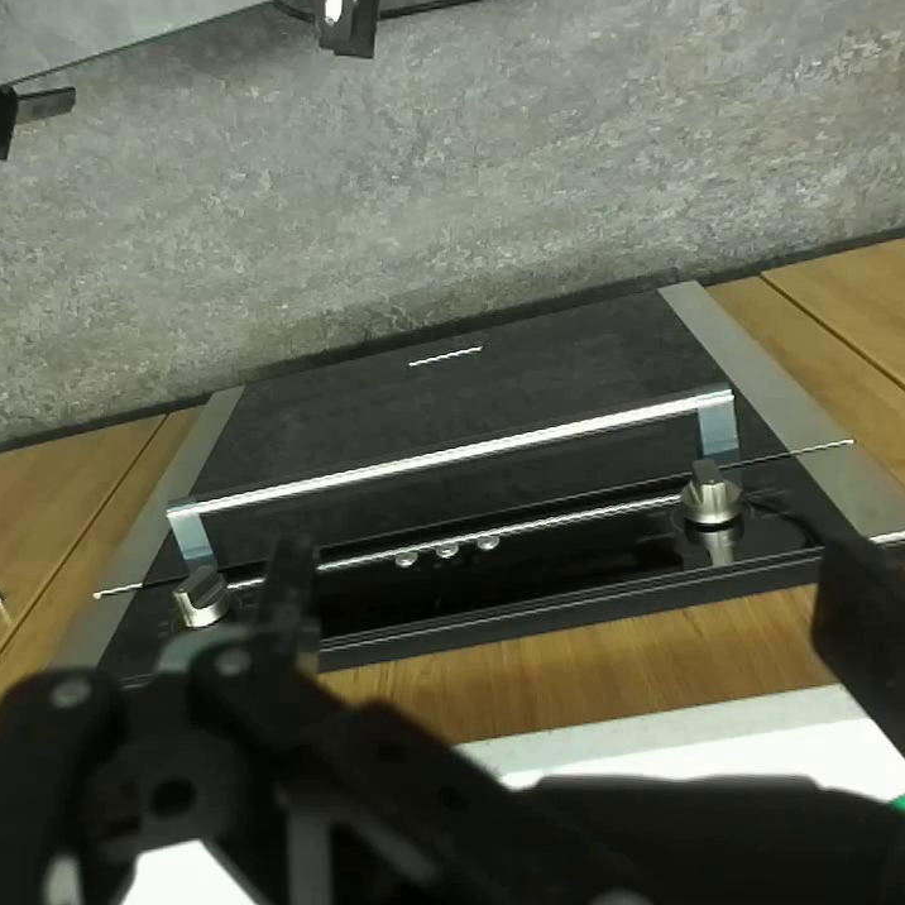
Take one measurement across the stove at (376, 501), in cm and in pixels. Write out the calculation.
Actual span: about 58.9 cm
Edges: (120, 549), (829, 418)
Span in the image = sqrt((829 - 120)^2 + (549 - 418)^2) = 721 px
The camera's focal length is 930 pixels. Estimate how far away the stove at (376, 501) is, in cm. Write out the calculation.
Depth = focal length * actual span / span in the image = 930 * 58.9 / 721 = 76.0 cm
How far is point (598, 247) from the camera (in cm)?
120.1
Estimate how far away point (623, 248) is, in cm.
119.7
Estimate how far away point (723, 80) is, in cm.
109.8
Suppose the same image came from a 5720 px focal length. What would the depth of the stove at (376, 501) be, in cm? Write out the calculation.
Depth = focal length * actual span / span in the image = 5720 * 58.9 / 721 = 467.3 cm
